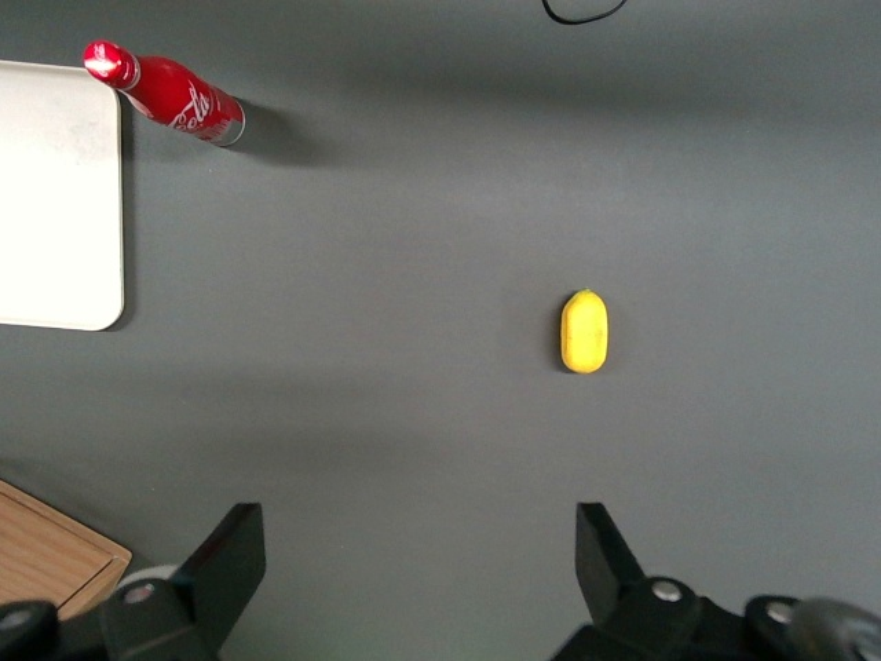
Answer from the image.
* **the red coke bottle at (176, 101) width (real):** 0.052 m
